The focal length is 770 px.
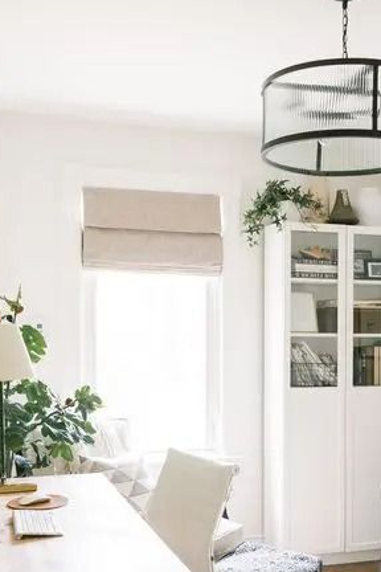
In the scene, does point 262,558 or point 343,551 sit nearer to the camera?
point 262,558

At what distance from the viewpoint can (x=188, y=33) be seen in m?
3.24

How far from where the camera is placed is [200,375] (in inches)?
186

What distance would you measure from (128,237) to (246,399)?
1.21 metres

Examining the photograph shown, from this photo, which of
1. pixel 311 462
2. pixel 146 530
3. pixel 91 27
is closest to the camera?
pixel 146 530

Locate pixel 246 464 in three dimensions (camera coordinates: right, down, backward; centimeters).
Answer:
(35, 110, -471)

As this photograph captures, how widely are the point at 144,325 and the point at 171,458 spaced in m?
1.79

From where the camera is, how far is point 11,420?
11.9ft

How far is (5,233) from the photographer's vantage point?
4.41m

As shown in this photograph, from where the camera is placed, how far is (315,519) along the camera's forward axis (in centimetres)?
444

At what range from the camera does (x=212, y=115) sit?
4434 millimetres

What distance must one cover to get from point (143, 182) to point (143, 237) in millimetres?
334

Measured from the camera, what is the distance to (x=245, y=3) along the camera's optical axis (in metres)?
2.90

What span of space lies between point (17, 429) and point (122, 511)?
1.18 m

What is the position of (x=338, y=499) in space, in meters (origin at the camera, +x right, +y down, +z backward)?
(0.88, 1.27, -4.48)

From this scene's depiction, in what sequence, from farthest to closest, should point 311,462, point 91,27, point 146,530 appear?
point 311,462
point 91,27
point 146,530

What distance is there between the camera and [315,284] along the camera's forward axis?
4.59 metres

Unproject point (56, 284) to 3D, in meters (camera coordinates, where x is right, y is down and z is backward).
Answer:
(-0.76, -0.01, -4.45)

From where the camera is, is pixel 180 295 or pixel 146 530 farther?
pixel 180 295

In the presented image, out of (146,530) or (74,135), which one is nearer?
(146,530)

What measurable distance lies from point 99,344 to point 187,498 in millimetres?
1944

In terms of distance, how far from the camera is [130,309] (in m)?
4.63

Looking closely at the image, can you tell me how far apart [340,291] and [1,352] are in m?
2.37
